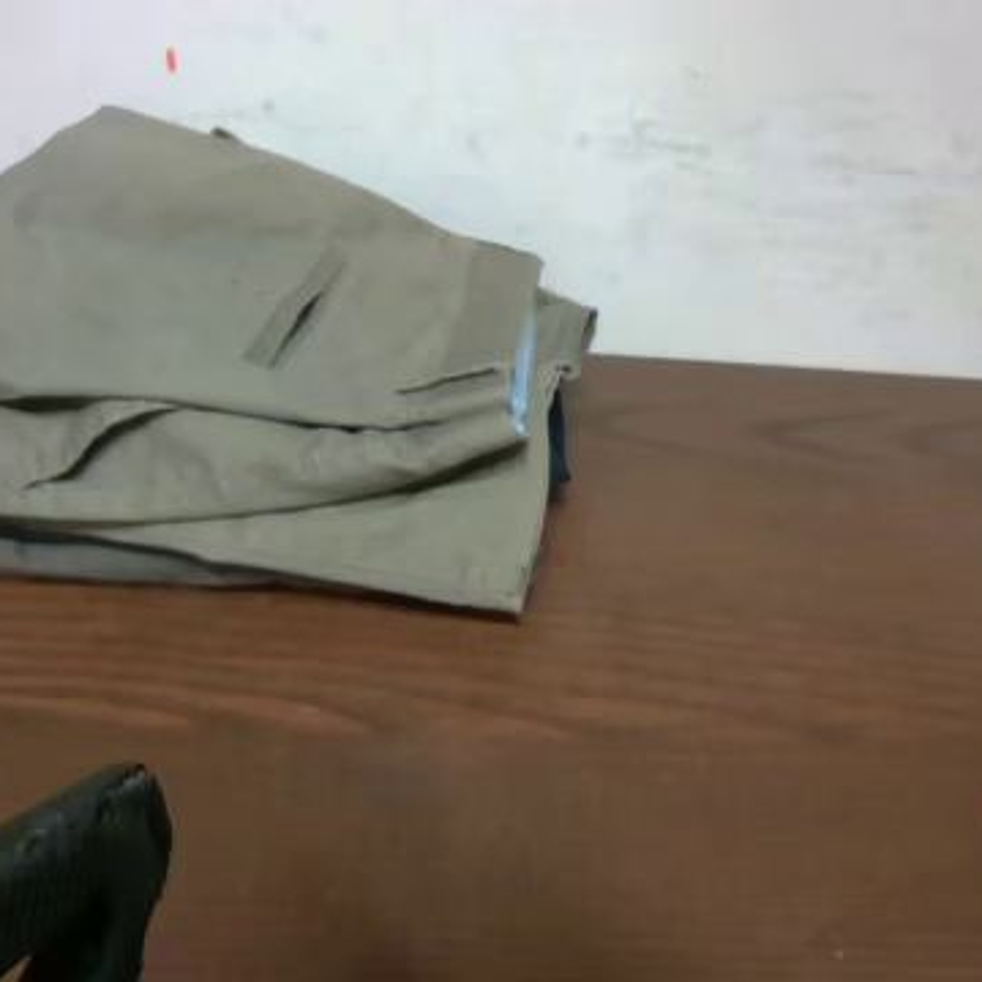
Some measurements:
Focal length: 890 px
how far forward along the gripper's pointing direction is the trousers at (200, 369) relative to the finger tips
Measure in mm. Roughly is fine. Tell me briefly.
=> Close to 271 millimeters.
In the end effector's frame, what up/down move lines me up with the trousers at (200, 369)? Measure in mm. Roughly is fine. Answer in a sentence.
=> Go 40 millimeters down.
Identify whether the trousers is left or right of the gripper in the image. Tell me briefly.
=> Left.
